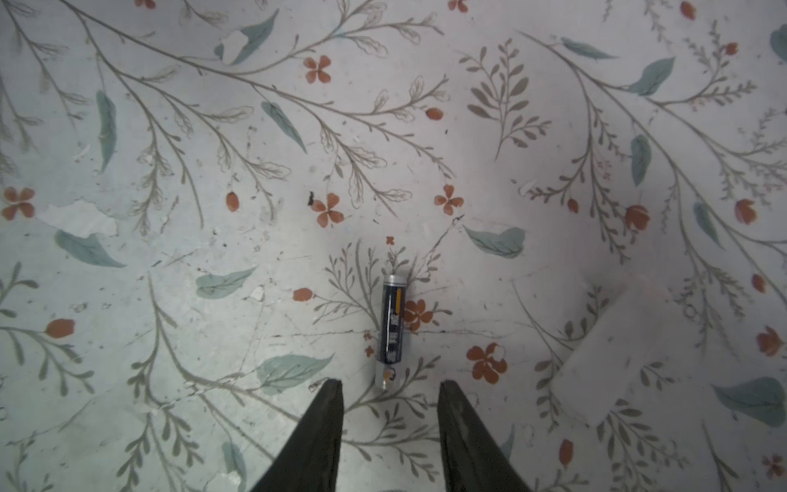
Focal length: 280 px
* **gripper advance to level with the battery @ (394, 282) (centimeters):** 4
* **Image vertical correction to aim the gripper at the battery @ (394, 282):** up
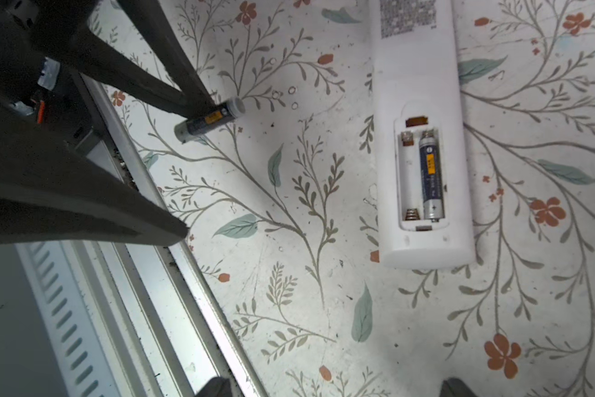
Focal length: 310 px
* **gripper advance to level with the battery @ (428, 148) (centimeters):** 10
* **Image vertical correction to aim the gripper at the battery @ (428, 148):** up
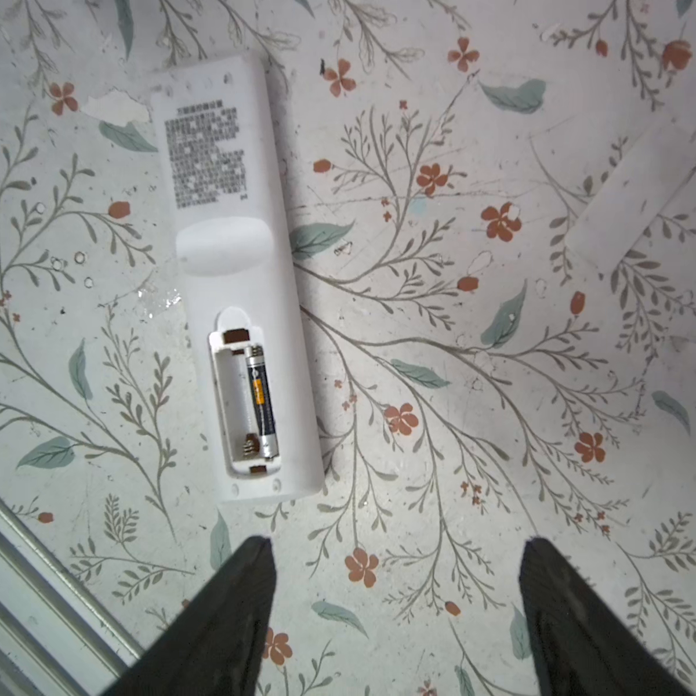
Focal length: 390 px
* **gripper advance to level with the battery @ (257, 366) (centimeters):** 8
